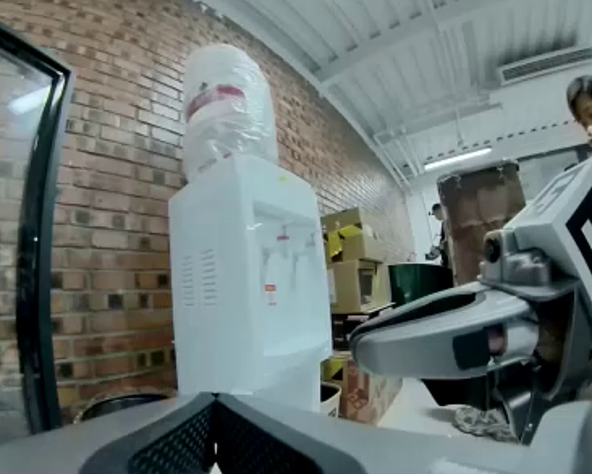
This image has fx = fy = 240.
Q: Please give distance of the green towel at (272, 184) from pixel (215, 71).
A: I don't see any green towel in this image.
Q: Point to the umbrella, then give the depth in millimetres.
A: The camera can't see the umbrella from here.
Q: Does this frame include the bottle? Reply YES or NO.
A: YES
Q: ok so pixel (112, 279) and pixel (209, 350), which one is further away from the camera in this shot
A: pixel (112, 279)
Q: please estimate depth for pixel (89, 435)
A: around 42 mm
